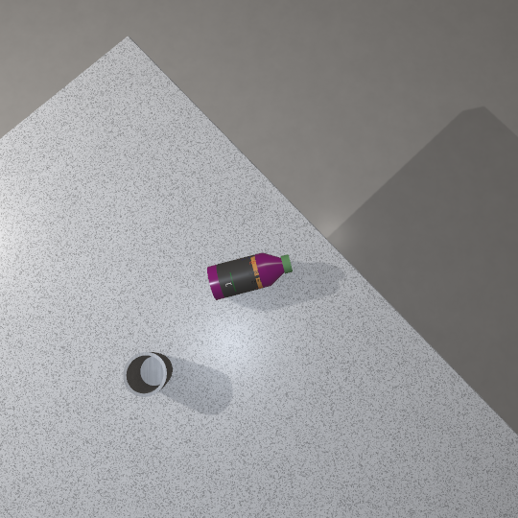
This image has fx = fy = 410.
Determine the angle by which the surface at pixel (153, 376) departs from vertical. 90°.
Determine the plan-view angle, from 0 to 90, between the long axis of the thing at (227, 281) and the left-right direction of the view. 14°.
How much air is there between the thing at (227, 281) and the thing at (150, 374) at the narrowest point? 12 centimeters.
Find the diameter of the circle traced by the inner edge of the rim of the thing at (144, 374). 6 centimeters.
